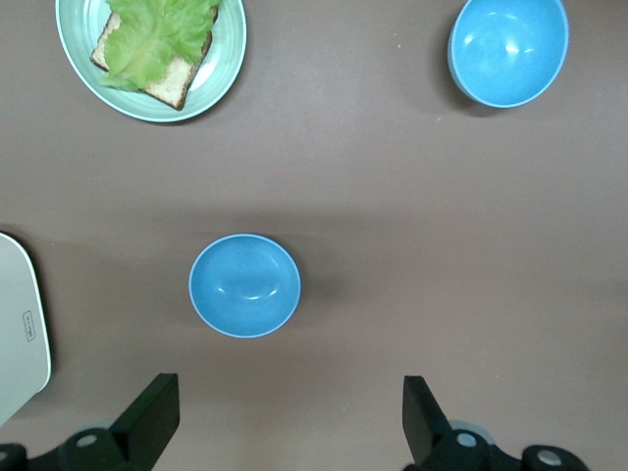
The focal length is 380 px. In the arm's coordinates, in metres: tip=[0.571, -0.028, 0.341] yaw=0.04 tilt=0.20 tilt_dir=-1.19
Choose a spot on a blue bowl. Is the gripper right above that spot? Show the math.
Blue bowl: pixel (245, 280)
Spot straight below the gripper: (291, 216)
Gap right in the image ≈ -0.063 m
Gap up in the image ≈ -0.081 m
Image right, in the arm's axes = (cos(yaw), sin(yaw)) = (cos(0.04), sin(0.04)) = (0.999, 0.040)
Image up, in the arm's axes = (-sin(yaw), cos(yaw)) = (-0.040, 0.999)
Move = gap right × image right + gap up × image up = -0.063 × (0.999, 0.040) + (-0.081) × (-0.040, 0.999) = (-0.060, -0.083) m
Target = tip + move = (0.571, -0.028) + (-0.060, -0.083) = (0.511, -0.111) m
Length of the move = √((-0.060)² + (-0.083)²) = 0.102 m
Lined up (within 0.02 m)? 0.102 ≥ 0.02, so no
